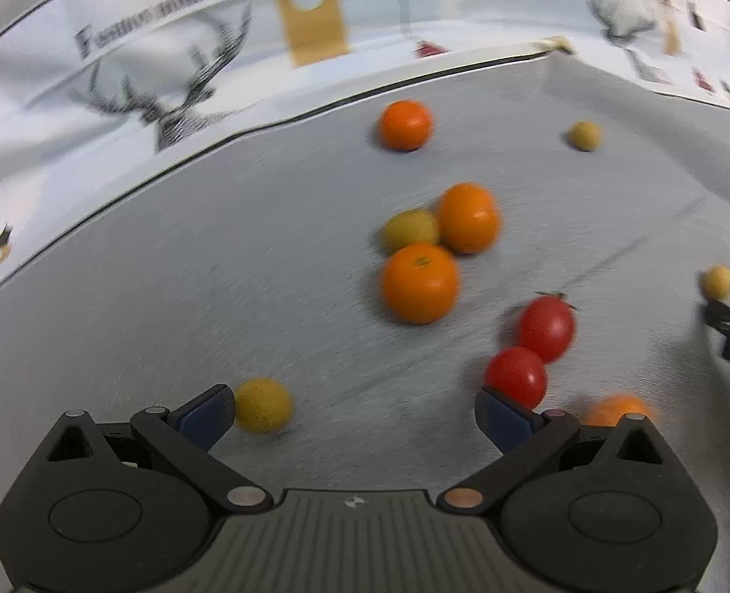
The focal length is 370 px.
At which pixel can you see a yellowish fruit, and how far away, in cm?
(410, 229), 18.6 cm

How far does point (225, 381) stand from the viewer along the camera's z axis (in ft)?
0.554

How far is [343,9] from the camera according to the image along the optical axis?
28.4 centimetres

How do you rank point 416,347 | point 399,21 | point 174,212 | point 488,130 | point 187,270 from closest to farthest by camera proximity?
1. point 416,347
2. point 187,270
3. point 174,212
4. point 488,130
5. point 399,21

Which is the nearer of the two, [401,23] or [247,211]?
[247,211]

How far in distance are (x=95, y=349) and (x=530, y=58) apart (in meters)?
0.425

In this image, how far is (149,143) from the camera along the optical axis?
27.1 centimetres

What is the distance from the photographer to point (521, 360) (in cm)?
14.6

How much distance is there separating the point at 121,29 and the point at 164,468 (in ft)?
1.175

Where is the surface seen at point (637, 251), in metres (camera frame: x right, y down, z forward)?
(0.184, -0.031, 0.199)

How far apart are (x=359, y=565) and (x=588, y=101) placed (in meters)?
0.381

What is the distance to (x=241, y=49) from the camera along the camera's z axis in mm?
283

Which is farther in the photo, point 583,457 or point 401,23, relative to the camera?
point 401,23

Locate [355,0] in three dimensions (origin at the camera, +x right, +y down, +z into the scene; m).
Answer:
(-0.008, -0.292, 0.279)

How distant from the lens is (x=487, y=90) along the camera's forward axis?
269 mm

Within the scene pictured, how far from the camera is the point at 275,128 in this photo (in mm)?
255

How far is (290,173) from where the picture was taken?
0.235 meters

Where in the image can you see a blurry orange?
(619, 410)

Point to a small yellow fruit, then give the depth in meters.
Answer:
(585, 135), 0.243 meters

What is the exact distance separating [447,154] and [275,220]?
0.417ft
